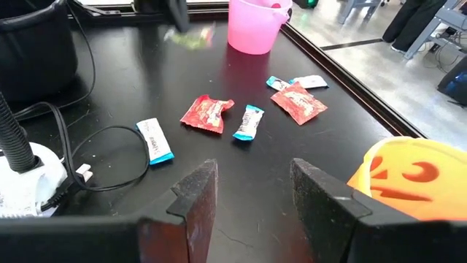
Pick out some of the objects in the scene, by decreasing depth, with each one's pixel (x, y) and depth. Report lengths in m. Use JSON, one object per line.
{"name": "blue and white candy packet", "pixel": [309, 81], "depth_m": 0.523}
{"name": "pink bucket", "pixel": [254, 25], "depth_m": 0.513}
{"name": "blue and white candy packet", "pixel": [273, 82], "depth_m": 0.501}
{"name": "red candy packet", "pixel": [302, 107], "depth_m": 0.453}
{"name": "red candy packet", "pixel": [205, 112], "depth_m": 0.398}
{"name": "blue and white candy packet", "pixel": [247, 131], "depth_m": 0.384}
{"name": "blue and white candy packet", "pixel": [160, 151], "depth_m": 0.334}
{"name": "black bucket", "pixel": [39, 58], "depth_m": 0.325}
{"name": "orange pumpkin bucket", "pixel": [422, 179], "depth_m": 0.279}
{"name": "white lamp base", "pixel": [23, 195], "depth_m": 0.232}

